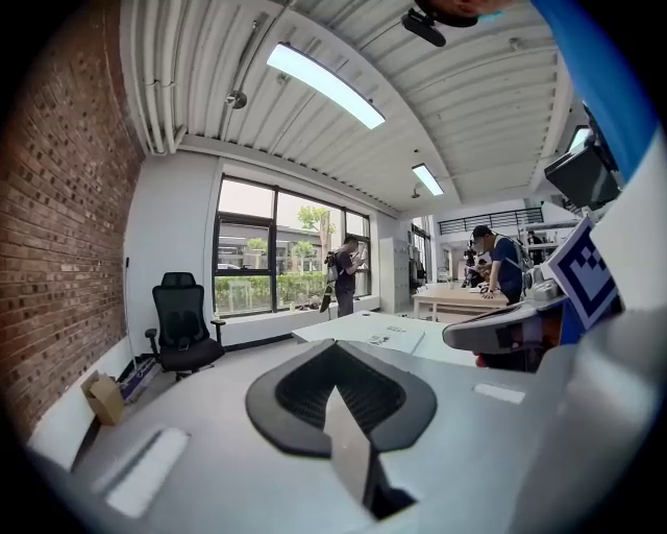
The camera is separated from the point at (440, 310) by 337.1 centimetres.
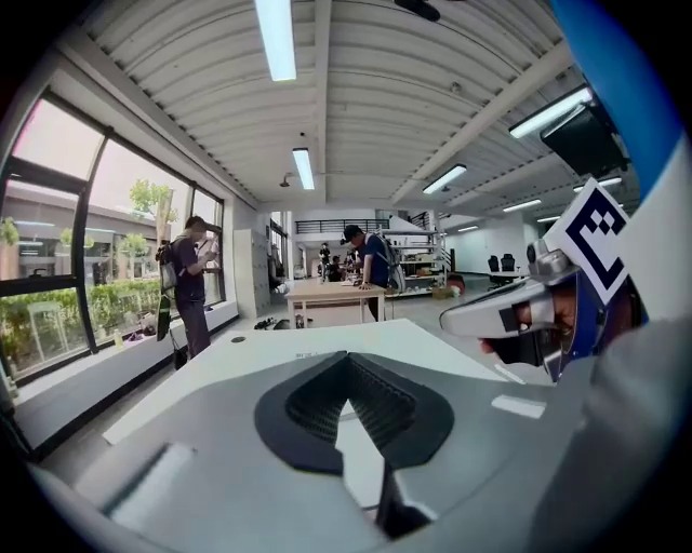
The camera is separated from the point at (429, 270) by 413.0 centimetres.
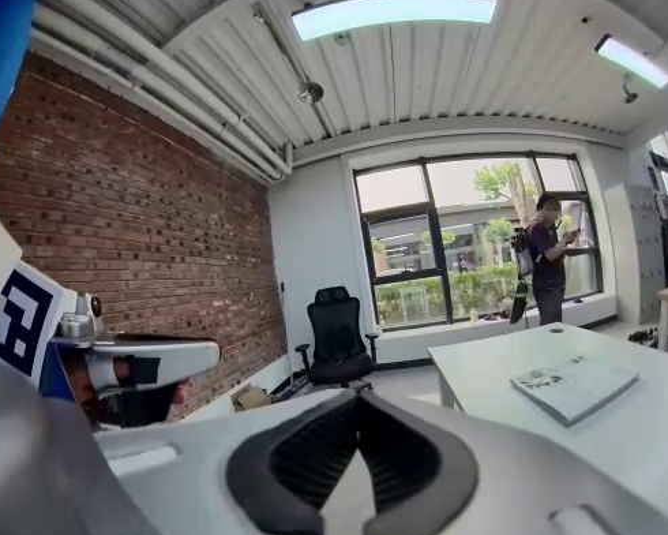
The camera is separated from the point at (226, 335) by 164.8 centimetres.
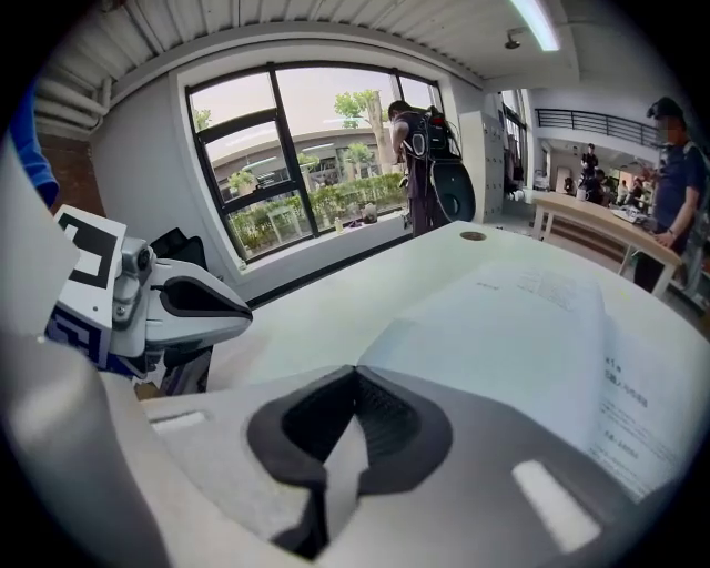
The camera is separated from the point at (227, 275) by 146.1 centimetres.
